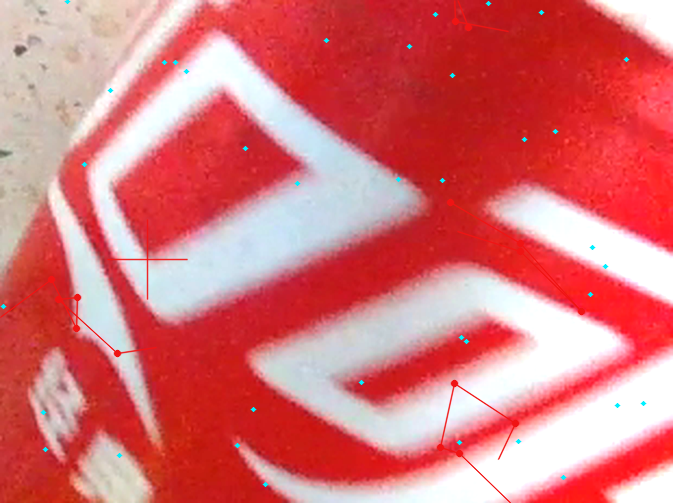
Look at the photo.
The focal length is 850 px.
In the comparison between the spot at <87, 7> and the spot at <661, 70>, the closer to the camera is the spot at <661, 70>.
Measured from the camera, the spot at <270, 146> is 57 mm away.
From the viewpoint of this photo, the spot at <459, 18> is 52 mm away.
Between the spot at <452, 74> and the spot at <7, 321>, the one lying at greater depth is the spot at <7, 321>.
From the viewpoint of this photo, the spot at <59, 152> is 102 mm away.
